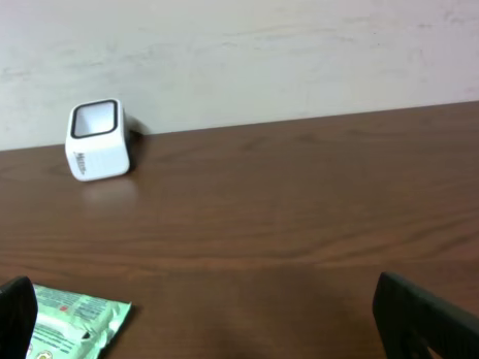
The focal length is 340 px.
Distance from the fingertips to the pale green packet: 20.0 centimeters.
